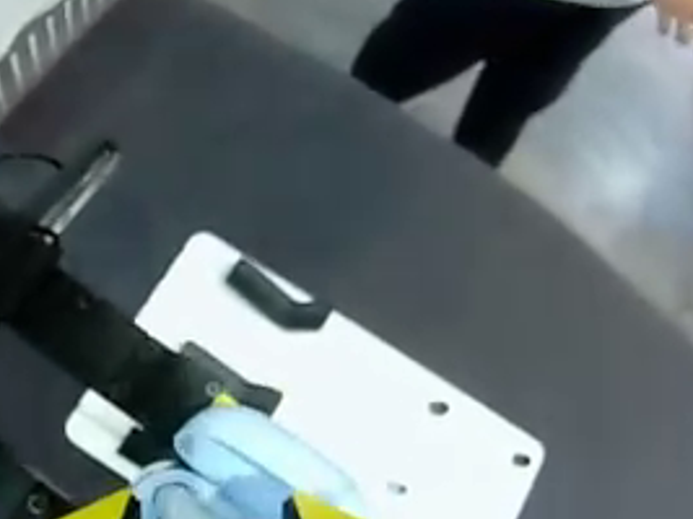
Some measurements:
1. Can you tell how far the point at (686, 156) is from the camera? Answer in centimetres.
172.0 centimetres.
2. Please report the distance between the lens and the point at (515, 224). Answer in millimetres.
432 millimetres.
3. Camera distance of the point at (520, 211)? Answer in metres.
0.439 metres.
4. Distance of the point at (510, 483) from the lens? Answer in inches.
14.0 inches.
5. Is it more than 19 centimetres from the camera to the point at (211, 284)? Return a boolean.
True
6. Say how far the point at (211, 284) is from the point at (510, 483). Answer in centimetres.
24.8 centimetres.
